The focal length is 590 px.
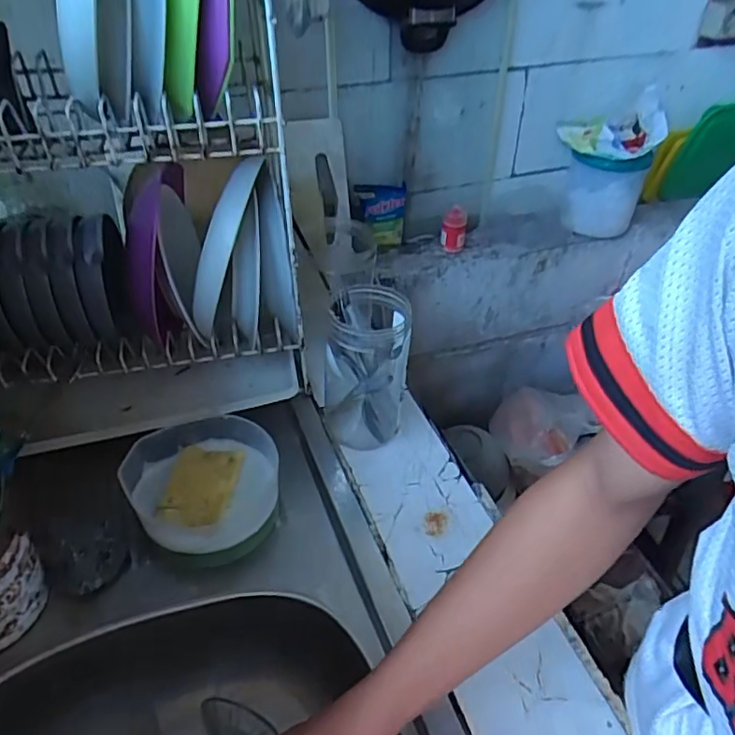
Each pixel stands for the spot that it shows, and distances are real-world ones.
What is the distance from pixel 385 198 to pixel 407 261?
4.49 inches

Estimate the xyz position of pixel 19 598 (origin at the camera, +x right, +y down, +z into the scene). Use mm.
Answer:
(-294, 195, 500)

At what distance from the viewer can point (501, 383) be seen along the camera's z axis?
131.9cm

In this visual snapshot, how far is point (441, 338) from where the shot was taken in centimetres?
118.4

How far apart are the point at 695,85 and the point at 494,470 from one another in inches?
33.02

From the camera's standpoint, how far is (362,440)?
0.691 meters

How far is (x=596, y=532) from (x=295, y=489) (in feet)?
1.098

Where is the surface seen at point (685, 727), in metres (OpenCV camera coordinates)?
(0.204, 0.231, 0.381)

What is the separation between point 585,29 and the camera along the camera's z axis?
39.42 inches

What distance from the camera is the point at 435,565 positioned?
0.577 meters

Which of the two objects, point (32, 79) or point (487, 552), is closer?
point (487, 552)

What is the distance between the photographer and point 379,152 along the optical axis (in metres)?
1.031

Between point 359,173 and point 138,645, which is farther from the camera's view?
point 359,173

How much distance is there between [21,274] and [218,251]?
0.209 m

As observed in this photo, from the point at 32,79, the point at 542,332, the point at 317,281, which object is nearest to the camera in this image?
the point at 32,79

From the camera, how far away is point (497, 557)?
41.0cm

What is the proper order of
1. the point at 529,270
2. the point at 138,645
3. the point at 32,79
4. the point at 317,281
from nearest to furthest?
the point at 138,645 → the point at 32,79 → the point at 317,281 → the point at 529,270

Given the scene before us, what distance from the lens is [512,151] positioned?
3.603ft

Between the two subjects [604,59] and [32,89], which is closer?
[32,89]

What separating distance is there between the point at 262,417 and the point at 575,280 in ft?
2.585

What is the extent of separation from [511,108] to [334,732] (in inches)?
39.24

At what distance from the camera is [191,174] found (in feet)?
2.430

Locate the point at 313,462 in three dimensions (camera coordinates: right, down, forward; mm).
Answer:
(-60, 106, 664)
